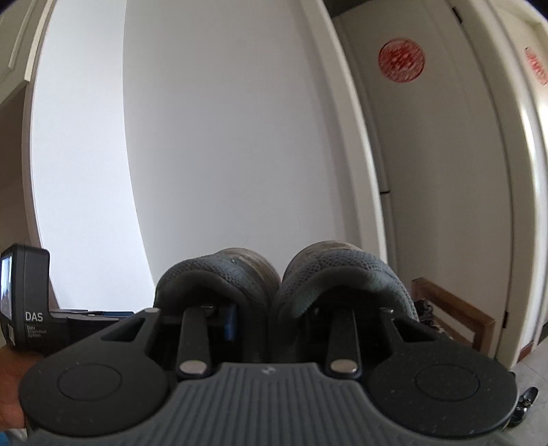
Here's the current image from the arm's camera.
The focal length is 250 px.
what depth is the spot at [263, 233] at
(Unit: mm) about 619 millimeters
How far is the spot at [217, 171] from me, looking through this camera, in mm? about 593 millimeters
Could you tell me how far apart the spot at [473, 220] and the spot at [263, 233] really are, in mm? about 965 millimeters
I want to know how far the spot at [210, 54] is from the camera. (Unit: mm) about 558 millimeters
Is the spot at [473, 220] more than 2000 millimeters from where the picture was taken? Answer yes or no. no
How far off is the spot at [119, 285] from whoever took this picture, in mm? about 522 millimeters
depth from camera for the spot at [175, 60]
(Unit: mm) about 565 millimeters
